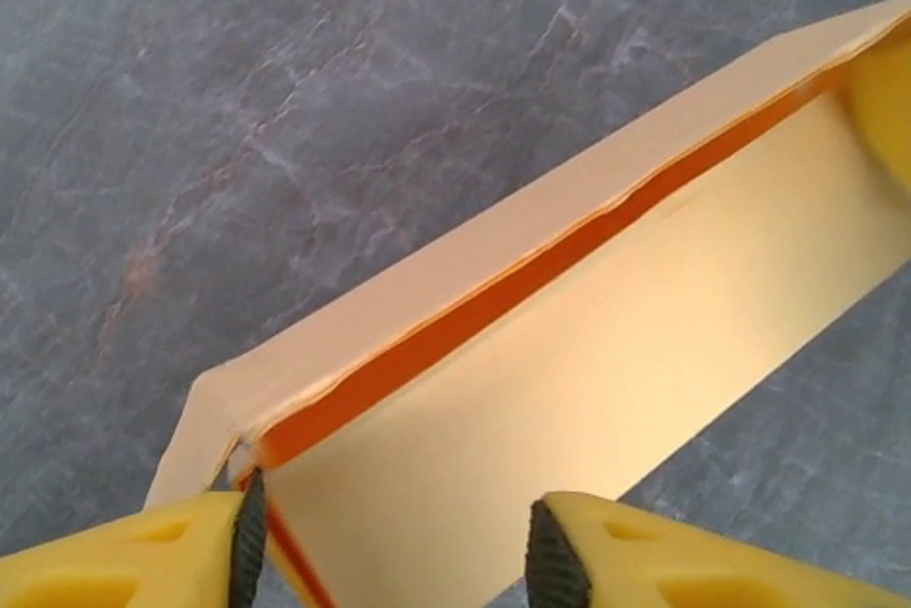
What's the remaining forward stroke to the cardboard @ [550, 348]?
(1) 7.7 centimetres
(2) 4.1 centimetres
(2) 4.1 centimetres

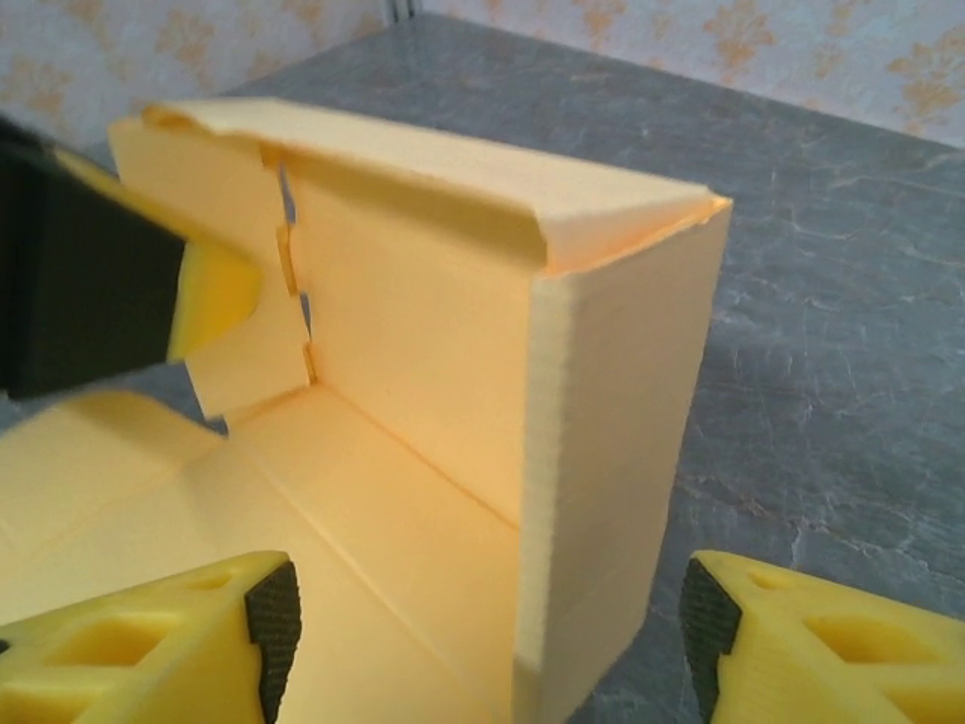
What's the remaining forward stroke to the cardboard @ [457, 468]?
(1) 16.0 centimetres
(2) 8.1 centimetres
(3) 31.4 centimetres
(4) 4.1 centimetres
(2) 8.1 centimetres

